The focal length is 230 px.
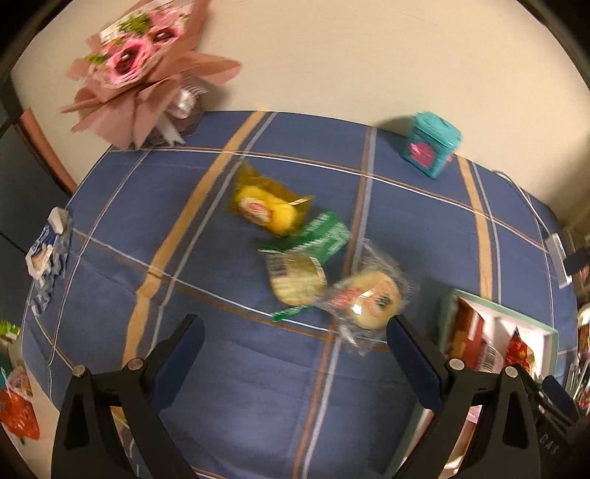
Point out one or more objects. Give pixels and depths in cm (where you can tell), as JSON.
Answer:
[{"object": "table", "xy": [221, 387], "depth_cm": 19.4}, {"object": "box", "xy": [542, 332]}]

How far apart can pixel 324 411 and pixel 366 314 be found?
0.354ft

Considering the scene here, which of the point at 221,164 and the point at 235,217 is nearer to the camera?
the point at 235,217

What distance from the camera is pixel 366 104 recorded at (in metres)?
0.343

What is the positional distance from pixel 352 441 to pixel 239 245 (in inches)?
10.09

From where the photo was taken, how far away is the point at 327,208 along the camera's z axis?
0.932 feet

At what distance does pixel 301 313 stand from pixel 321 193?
16.0cm

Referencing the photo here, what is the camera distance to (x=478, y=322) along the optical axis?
179mm

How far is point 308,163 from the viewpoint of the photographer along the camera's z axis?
0.322 m

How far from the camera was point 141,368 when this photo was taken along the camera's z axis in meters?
0.060

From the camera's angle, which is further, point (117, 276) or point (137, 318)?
point (117, 276)

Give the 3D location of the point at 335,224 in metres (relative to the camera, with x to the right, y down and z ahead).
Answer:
(0.044, -0.031, 0.241)

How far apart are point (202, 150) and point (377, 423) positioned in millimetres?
472

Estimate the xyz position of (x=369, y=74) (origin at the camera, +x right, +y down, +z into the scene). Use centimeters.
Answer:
(13.2, -31.3, 28.7)

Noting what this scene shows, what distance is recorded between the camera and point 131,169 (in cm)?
34.9

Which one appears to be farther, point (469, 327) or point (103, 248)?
point (103, 248)

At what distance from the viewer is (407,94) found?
29.6 centimetres

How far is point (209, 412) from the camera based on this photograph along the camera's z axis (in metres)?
0.180
